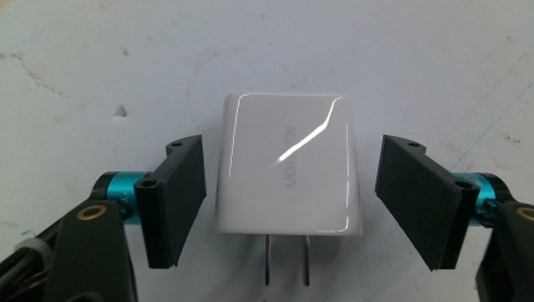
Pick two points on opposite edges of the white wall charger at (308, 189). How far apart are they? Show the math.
True size ≈ 4.3 cm
Edge pixels: (218, 189), (358, 189)
Size in pixels = 358 − 218 = 140 px
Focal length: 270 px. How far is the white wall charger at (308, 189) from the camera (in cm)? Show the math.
Distance = focal length × true size / size in pixels = 270 × 4.3 / 140 = 8.3 cm
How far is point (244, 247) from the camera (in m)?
0.107
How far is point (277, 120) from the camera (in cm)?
9.4
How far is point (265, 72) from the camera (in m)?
0.131
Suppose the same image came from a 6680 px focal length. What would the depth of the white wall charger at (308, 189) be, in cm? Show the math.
Distance = focal length × true size / size in pixels = 6680 × 4.3 / 140 = 205.2 cm
